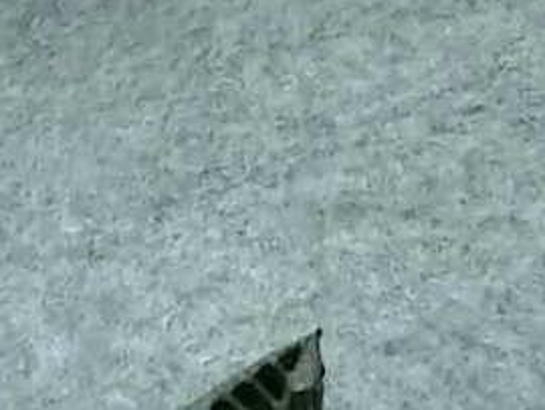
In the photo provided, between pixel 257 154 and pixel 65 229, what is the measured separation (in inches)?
1.99

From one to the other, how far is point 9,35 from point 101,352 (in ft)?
0.349

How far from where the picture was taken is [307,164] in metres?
0.207

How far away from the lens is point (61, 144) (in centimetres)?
23.9

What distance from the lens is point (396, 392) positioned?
0.575ft

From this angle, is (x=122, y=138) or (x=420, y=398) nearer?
(x=420, y=398)

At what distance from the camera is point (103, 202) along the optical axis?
22.5 cm

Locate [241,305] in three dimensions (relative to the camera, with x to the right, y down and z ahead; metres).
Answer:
(-0.007, 0.022, 0.197)

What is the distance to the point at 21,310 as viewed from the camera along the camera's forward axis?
0.220m

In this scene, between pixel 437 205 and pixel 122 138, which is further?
pixel 122 138

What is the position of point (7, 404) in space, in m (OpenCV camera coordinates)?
(-0.058, 0.044, 0.209)

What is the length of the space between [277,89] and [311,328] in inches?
2.46

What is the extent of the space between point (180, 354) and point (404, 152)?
0.065 metres

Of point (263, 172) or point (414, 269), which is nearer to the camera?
point (414, 269)

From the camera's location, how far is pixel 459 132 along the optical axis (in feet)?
0.643

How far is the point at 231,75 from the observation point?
22.8 cm

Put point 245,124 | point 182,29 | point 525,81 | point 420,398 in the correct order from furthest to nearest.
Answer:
point 182,29
point 245,124
point 525,81
point 420,398

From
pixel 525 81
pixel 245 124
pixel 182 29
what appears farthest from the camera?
pixel 182 29

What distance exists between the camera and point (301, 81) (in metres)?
0.219

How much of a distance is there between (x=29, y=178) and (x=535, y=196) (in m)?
0.127

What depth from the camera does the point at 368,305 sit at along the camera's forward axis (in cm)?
18.6

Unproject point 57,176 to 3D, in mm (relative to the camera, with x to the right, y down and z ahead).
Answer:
(-53, -7, 235)

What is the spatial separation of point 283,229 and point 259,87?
4.0 cm
